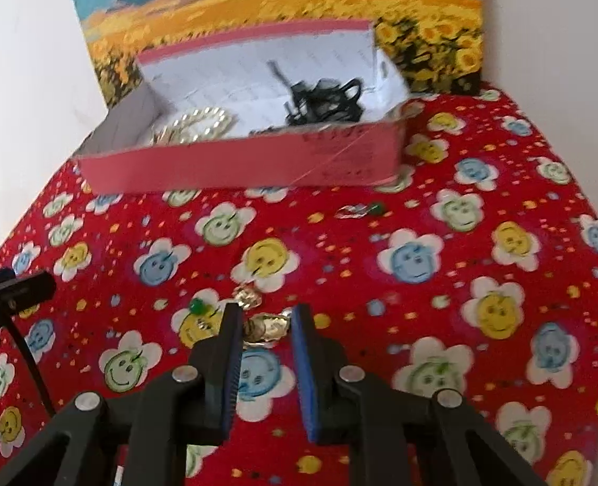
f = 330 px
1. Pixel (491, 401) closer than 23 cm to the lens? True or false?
True
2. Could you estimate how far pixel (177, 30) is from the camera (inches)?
Approx. 11.7 in
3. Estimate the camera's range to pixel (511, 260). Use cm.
Approx. 16.7 cm
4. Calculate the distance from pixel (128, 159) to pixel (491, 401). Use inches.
Approx. 11.2 in
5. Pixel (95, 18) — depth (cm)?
Approx. 27.7 cm
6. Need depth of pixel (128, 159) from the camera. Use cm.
Approx. 22.4 cm
